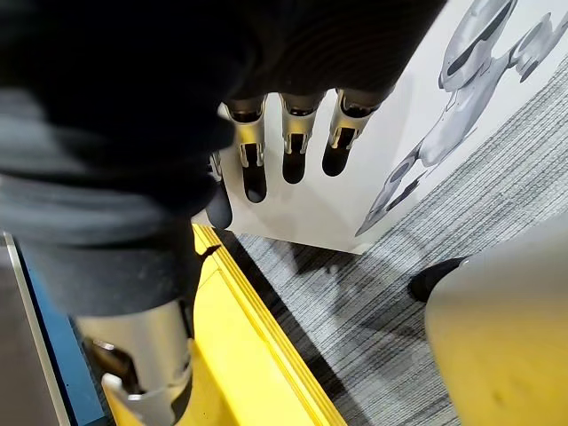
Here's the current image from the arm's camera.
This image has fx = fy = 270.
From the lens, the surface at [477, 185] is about 493 mm away.
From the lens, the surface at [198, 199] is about 59 mm away.
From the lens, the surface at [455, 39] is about 169 mm away.
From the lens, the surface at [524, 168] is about 462 mm away.
